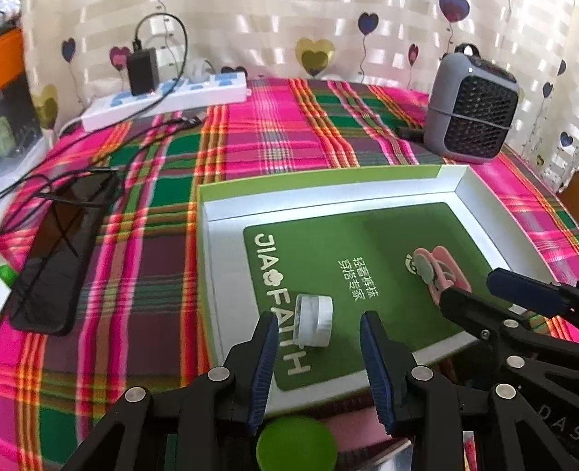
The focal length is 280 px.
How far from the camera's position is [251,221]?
20.8cm

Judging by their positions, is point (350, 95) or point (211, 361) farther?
point (350, 95)

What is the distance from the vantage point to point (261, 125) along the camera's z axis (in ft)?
1.036

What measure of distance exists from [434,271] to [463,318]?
5.7cm

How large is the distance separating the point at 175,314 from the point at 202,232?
52mm

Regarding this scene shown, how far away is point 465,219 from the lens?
0.226m

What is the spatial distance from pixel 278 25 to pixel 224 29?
3.39 inches

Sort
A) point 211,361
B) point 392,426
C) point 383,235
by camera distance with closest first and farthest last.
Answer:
point 392,426 → point 211,361 → point 383,235

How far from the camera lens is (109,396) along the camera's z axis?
12.0cm

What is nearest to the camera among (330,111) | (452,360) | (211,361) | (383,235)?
(211,361)

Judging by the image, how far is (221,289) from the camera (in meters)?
0.171

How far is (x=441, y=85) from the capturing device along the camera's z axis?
24.0 centimetres

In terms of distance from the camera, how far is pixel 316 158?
271 millimetres

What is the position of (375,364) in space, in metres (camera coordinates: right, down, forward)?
(0.028, 0.042, 0.083)

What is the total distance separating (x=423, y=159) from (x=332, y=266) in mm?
191

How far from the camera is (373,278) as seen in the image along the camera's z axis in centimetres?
18.0

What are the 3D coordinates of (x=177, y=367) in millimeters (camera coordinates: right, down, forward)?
(-64, 72, 137)

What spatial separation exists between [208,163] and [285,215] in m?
0.102

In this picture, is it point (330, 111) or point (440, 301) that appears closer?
point (440, 301)

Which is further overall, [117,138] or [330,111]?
[330,111]

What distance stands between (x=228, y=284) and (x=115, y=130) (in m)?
0.302

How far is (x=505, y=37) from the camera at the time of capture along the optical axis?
35.6cm

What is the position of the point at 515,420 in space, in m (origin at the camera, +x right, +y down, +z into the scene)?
(0.057, 0.048, 0.044)
